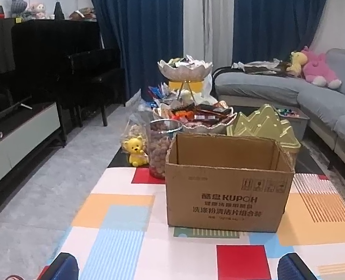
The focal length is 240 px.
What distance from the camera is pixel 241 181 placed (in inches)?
16.18

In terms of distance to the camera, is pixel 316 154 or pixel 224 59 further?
pixel 224 59

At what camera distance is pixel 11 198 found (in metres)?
1.262

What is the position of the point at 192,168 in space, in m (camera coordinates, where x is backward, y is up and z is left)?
(-0.417, -0.049, -0.035)

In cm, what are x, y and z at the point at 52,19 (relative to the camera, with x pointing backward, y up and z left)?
(-182.4, 113.7, 105.3)

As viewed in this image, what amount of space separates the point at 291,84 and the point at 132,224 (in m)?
2.079

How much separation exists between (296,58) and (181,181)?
8.740 ft

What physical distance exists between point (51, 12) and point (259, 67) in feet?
7.091

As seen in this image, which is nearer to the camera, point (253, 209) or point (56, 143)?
point (253, 209)

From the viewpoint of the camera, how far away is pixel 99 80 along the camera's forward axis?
210.8cm

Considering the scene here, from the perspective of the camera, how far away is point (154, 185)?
0.626 metres

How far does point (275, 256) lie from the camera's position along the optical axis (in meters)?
0.392

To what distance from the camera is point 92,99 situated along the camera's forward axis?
2.204 meters

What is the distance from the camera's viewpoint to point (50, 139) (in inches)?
66.88

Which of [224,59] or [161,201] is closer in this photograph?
[161,201]

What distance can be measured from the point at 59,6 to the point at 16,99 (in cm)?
101.2

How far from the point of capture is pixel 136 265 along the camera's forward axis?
39.1 cm
